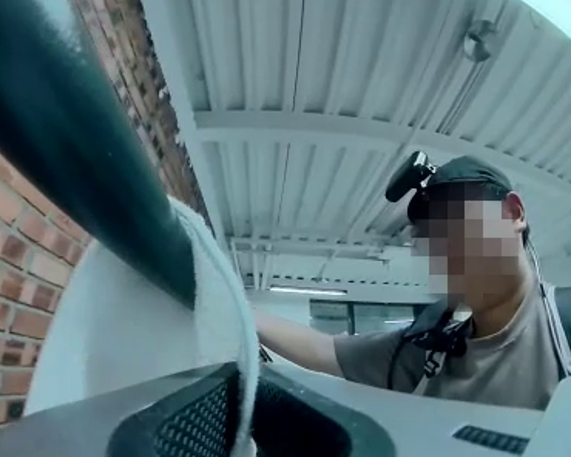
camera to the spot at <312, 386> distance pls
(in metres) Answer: Roughly 0.08 meters from the viewpoint.
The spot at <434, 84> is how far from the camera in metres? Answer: It's 1.28 meters away.
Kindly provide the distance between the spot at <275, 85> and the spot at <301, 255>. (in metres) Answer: Estimated: 2.07 meters.
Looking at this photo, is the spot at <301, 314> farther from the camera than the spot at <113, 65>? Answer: Yes.
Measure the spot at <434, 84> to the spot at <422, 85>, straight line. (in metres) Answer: Roughly 0.08 meters in a straight line.
